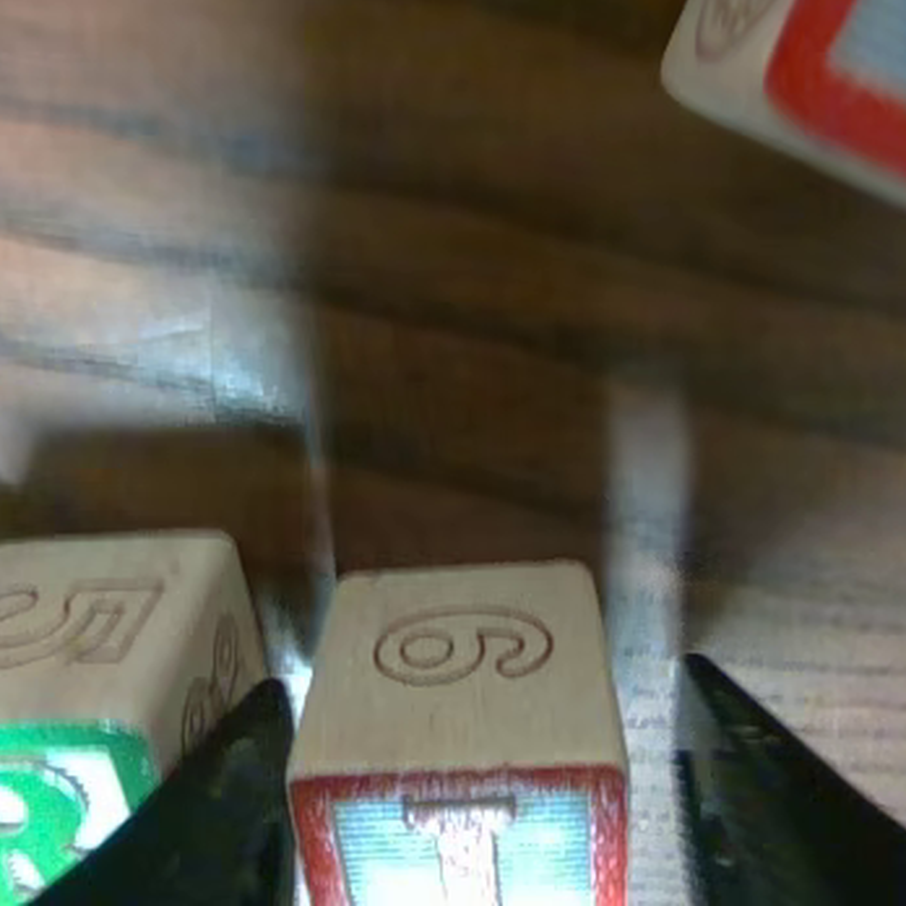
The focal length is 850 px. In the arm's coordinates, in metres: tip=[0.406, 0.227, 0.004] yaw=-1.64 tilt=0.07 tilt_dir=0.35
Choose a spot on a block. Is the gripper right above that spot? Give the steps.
Block: at (456, 771)
Going straight down, the gripper lands at: (461, 743)
Offset right in the image ≈ 0.000 m
Offset up in the image ≈ 0.014 m (measured in the arm's xy plane; from this camera angle, the point appears below the landing spot)
Image right, in the arm's axes = (cos(yaw), sin(yaw)) = (cos(-1.64), sin(-1.64)) = (-0.069, -0.998)
Image up, in the arm's axes = (-sin(yaw), cos(yaw)) = (0.998, -0.069)
Move = offset right × image right + offset up × image up = 0.000 × (-0.069, -0.998) + 0.014 × (0.998, -0.069) = (0.014, -0.001) m
Target = tip + move = (0.406, 0.227) + (0.014, -0.001) = (0.420, 0.226) m
Distance to move = √(0.014² + (-0.001)²) = 0.014 m
Lined up (within 0.02 m)? 0.014 < 0.02, so yes
